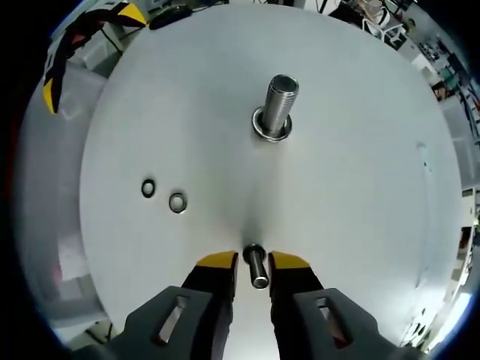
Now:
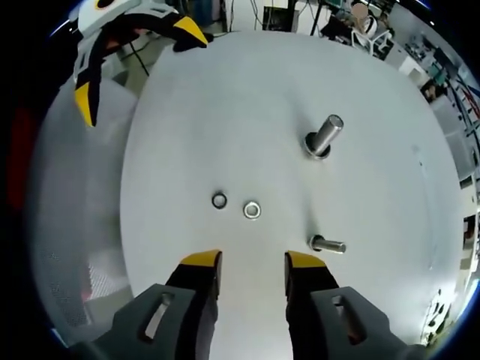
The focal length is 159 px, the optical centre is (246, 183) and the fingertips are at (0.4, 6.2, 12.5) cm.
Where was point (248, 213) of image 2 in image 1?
[174, 204]
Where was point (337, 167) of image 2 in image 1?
[304, 155]
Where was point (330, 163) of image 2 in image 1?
[292, 148]
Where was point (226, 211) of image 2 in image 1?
[154, 201]
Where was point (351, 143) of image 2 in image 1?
[331, 130]
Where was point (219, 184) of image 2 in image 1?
[150, 171]
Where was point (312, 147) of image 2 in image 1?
[265, 126]
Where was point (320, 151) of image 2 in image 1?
[275, 131]
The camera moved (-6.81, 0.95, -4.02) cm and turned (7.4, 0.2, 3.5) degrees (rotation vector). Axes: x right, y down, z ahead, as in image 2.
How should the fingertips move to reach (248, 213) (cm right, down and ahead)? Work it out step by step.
In image 1: (174, 204)
Lens distortion: small
With the camera's turn undone = (174, 204) rotated by (-7.4, -0.2, -3.5) degrees = (173, 230)
Disparity in x = 173 - 248 = -75 px
Pixels from centre = 173 - 246 = -73 px
Depth = (focal length · move right - pixels from centre · move ahead) / disparity = (159 · (-6.81) - (-73) · (-4.02)) / (-75) = (-1082.79 - 293.46) / (-75) = -1376.25 / (-75) = 18.4 cm
Right of the camera = (x - centre x) · depth / focal length = (248 - 246) · 18.4 / 159 = 0.2 cm
Down from the camera = (y - centre y) · depth / focal length = (213 - 183) · 18.4 / 159 = 3.5 cm
Offset = (right, down, depth) - fingertips = (0.2, 3.5, 18.4) - (0.4, 6.2, 12.5) = (-0.2, -2.7, 5.9) cm
Between the fingers? no
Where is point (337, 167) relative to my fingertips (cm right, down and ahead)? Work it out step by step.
In image 1: (304, 155)
Lens distortion: too large to triangulate
Depth ≈ 19.0 cm
Right of the camera ≈ 12.2 cm
Down from the camera ≈ -2.1 cm
Offset = (right, down, depth) - fingertips = (12.2, -2.1, 19.0) - (0.4, 6.2, 12.5) = (11.8, -8.3, 6.5) cm
Between the fingers? no
